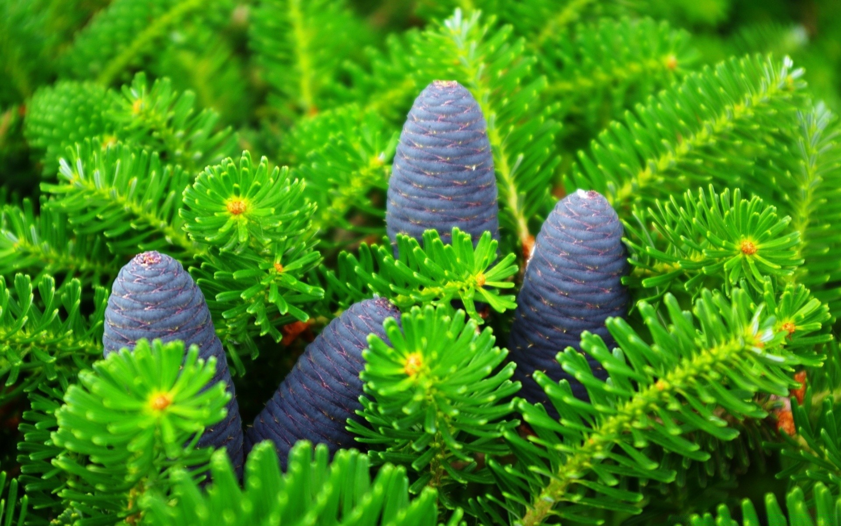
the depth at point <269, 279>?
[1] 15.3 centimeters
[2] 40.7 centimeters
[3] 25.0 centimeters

3

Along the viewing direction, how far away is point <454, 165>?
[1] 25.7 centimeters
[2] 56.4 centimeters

1

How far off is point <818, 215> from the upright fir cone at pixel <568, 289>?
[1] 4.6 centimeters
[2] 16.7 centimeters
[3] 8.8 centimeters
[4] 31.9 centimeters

3

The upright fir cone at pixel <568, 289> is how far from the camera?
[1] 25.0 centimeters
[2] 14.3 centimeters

1

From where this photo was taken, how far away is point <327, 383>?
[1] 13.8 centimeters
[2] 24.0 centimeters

2

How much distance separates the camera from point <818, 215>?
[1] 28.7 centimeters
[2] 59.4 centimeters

1

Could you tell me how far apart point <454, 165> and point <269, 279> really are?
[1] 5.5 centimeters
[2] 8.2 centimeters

1

